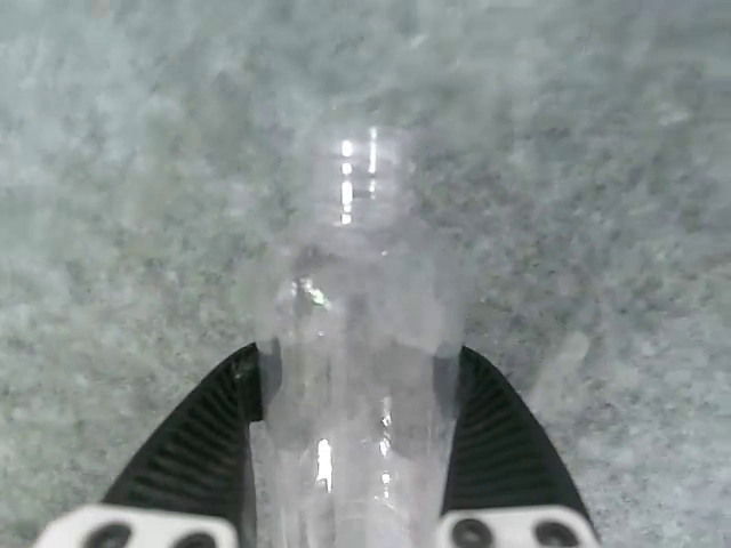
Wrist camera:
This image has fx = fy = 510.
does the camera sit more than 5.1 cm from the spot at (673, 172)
Yes
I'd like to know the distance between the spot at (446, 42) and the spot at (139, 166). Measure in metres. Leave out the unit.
0.071
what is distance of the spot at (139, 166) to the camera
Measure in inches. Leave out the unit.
4.5
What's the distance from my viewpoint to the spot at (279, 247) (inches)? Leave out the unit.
4.6
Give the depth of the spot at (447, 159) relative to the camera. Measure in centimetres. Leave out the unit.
11.2
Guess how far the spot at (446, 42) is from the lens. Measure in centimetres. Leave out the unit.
10.3
